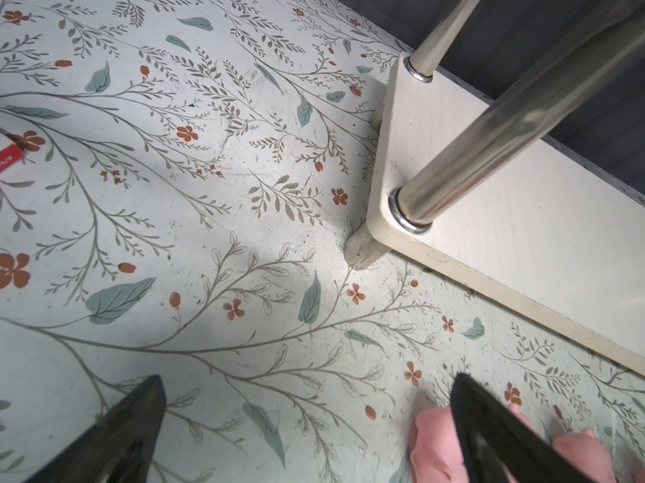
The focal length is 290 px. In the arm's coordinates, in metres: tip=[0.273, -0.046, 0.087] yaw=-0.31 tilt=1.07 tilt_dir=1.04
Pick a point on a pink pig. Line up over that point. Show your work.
Pink pig: at (579, 448)
Going straight down, the gripper lands at: (253, 405)
Error right in the image ≈ 0.227 m
Error up in the image ≈ -0.024 m
Image right, in the arm's axes = (cos(yaw), sin(yaw)) = (cos(-0.31), sin(-0.31)) = (0.952, -0.305)
Image up, in the arm's axes = (-sin(yaw), cos(yaw)) = (0.305, 0.952)
Move = error right × image right + error up × image up = 0.227 × (0.952, -0.305) + (-0.024) × (0.305, 0.952) = (0.209, -0.092) m
Goal = tip + move = (0.273, -0.046) + (0.209, -0.092) = (0.482, -0.138) m
Length of the move = √(0.209² + (-0.092)²) = 0.228 m
Lined up before moving (within 0.02 m)? 0.228 ≥ 0.02, so no
